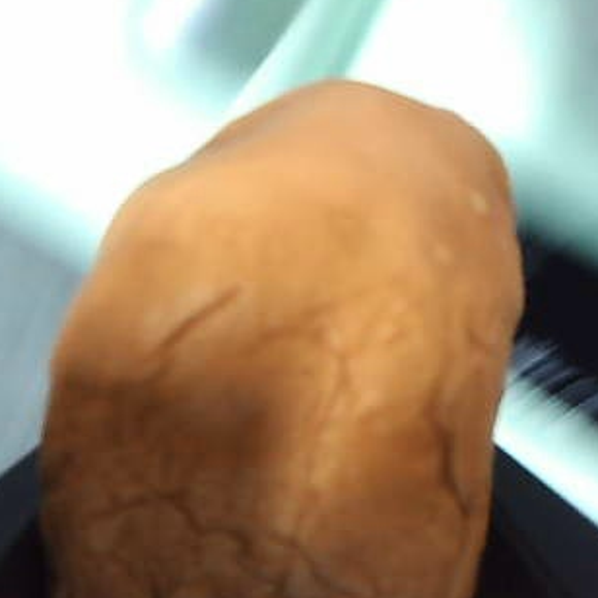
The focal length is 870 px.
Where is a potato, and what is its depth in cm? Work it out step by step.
Location: (286, 410)
Opposite edges: (51, 390), (501, 390)
Apparent size = 501 − 51 = 450 px
Actual size ≈ 4.6 cm
Depth = focal length × actual size ÷ apparent size = 870 × 4.6 ÷ 450 = 8.9 cm
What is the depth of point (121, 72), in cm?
24.1
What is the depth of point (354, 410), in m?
0.082
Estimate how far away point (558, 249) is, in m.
0.239
